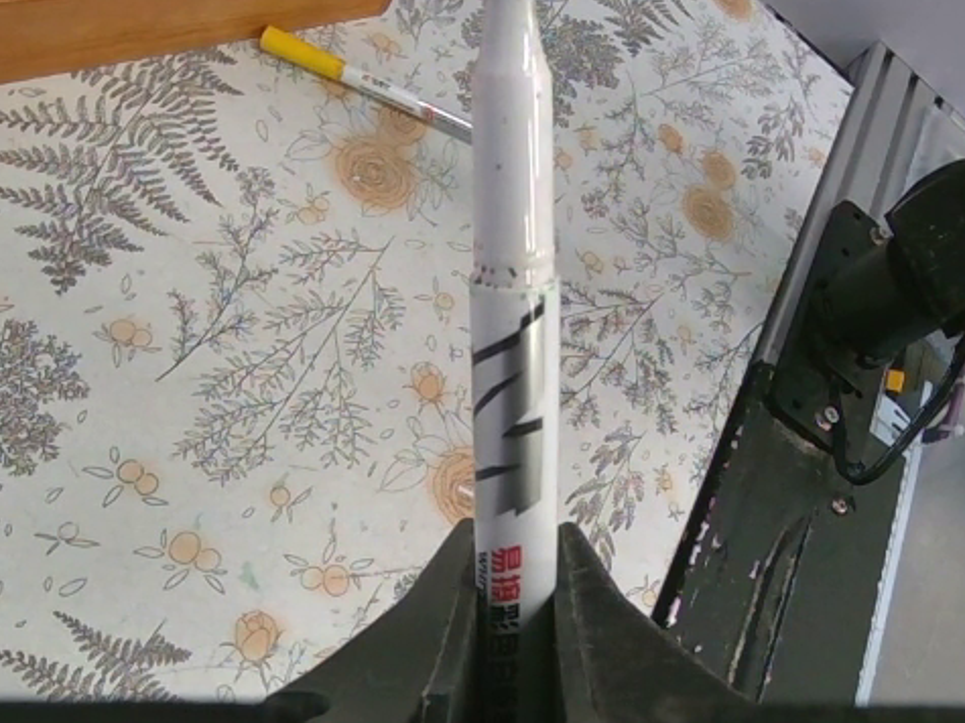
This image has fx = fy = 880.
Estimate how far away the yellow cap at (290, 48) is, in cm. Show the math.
True size ~ 4.2 cm
Opposite edges: (262, 34), (342, 74)
Size in pixels = sqrt((342 - 262)**2 + (74 - 34)**2) = 89 px
Depth = focal length * true size / size in pixels = 880 * 4.2 / 89 = 41.5 cm
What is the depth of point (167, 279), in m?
0.38
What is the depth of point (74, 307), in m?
0.35
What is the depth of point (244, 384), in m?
0.38
